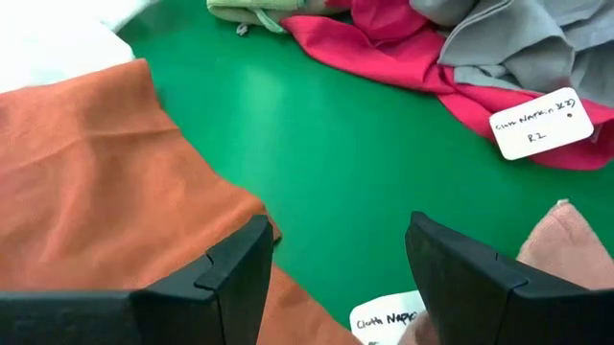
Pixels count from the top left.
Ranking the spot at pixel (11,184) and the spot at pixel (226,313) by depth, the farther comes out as the spot at pixel (11,184).
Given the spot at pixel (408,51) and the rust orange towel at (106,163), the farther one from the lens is the spot at pixel (408,51).
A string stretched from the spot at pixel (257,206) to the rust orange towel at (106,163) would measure 9.1 cm.
